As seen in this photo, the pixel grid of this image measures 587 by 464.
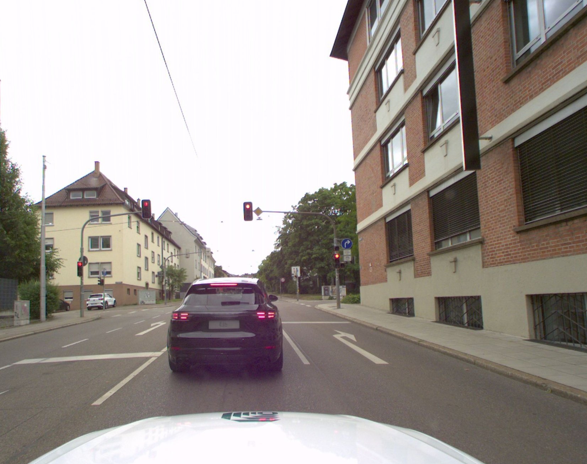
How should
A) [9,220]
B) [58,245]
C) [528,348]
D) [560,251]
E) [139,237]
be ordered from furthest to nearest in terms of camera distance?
[139,237] → [58,245] → [9,220] → [560,251] → [528,348]

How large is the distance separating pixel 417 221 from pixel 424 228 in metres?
0.60

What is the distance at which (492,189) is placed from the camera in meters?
10.1

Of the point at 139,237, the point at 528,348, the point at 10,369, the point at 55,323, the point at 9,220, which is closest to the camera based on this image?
the point at 10,369

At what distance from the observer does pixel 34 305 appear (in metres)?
15.6

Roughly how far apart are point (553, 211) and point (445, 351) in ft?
12.4

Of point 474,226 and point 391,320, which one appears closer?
point 474,226

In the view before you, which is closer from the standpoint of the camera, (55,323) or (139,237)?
(55,323)

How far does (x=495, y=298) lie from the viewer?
969 centimetres

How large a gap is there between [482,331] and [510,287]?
135 cm

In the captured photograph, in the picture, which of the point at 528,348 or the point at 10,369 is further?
the point at 528,348

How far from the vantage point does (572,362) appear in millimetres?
6224

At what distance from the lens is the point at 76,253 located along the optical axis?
3467cm

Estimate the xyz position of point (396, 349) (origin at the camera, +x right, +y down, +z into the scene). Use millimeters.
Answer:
(2282, 2666, 7943)

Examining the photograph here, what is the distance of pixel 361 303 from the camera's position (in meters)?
20.0

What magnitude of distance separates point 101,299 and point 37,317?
15.2 metres

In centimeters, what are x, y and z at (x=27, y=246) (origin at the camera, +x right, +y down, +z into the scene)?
(-1560, 71, 1828)

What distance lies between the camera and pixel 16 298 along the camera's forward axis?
1554cm

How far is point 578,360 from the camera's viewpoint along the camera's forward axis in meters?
6.33

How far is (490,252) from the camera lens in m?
10.0

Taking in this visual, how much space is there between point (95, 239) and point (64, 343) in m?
33.5

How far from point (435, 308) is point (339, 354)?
6530mm

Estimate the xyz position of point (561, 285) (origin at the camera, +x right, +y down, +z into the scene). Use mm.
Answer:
(5401, 1165, 7881)
